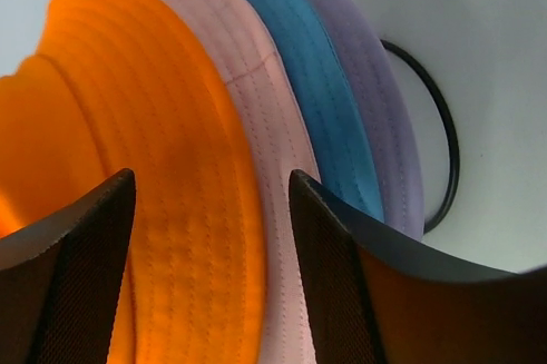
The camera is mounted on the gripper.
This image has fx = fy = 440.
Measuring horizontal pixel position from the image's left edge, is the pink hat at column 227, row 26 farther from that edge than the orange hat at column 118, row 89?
yes
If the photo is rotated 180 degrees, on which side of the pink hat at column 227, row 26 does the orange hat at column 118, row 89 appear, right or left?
right
